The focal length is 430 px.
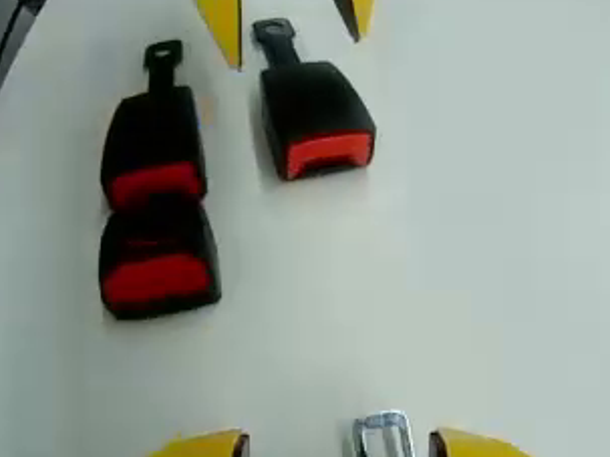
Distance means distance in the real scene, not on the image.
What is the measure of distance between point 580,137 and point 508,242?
136mm

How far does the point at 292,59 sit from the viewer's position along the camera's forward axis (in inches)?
10.51

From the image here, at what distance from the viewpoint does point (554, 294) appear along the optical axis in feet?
0.647

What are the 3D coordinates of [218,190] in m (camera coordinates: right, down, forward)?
(-0.046, -0.021, 0.223)

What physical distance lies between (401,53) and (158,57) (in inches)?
6.99

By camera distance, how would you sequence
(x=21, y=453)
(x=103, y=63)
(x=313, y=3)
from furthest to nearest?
(x=313, y=3) → (x=103, y=63) → (x=21, y=453)

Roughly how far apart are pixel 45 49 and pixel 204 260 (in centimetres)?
28.8

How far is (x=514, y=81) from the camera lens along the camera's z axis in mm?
295

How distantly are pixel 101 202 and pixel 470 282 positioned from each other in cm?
19.8

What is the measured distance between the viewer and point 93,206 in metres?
0.214

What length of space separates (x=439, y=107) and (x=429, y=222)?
0.098 m

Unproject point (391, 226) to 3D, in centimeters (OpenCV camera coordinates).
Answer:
(4.4, -0.1, 21.5)

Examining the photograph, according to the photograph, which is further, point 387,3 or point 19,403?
point 387,3

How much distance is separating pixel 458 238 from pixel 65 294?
0.202 m

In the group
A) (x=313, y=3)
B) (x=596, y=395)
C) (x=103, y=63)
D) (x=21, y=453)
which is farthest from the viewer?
(x=313, y=3)

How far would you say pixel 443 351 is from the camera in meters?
0.180

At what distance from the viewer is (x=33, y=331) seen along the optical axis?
17.3 cm

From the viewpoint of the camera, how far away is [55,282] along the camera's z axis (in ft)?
0.618

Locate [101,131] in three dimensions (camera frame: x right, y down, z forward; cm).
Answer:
(-12.9, -6.3, 24.5)

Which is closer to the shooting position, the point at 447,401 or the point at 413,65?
the point at 447,401

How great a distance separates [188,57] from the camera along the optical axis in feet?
0.944

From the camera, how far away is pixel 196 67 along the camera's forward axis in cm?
28.1

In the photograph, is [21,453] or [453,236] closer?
[21,453]
